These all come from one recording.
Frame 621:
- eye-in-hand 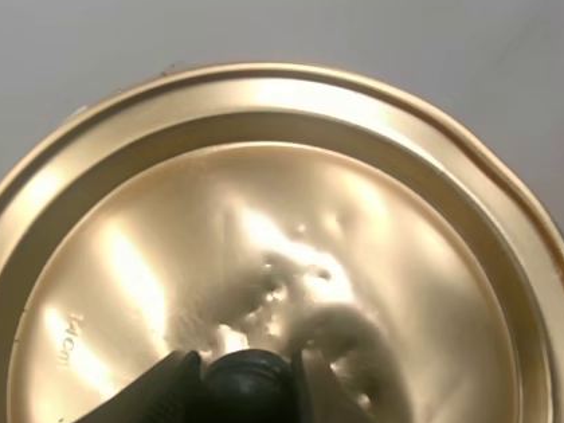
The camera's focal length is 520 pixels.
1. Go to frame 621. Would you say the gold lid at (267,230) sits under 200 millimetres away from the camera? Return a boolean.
True
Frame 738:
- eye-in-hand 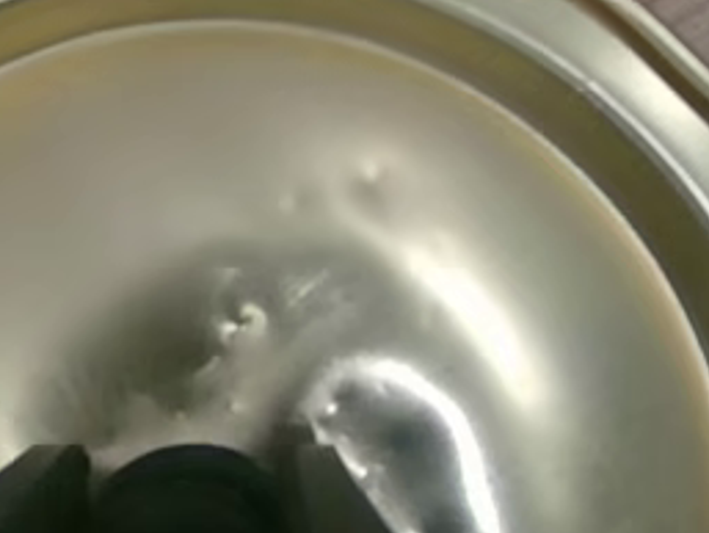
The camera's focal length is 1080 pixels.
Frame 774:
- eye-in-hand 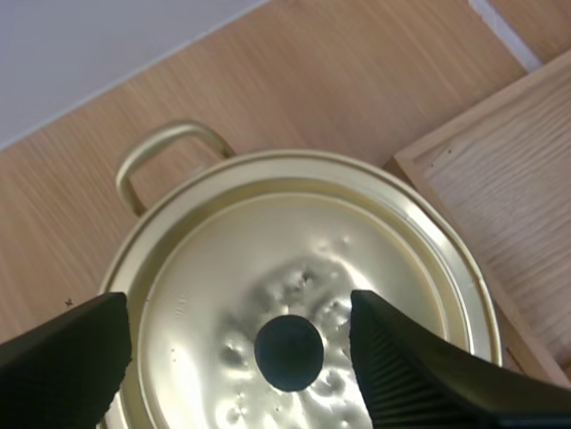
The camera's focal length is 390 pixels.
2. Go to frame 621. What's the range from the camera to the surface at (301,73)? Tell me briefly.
139 millimetres or so.
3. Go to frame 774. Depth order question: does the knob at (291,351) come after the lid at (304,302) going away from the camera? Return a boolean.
False
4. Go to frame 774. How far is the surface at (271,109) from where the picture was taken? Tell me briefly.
It's roughly 265 millimetres from the lens.
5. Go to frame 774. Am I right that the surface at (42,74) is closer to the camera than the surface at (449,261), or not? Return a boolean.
False
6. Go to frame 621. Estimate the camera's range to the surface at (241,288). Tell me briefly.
Somewhere near 142 millimetres.
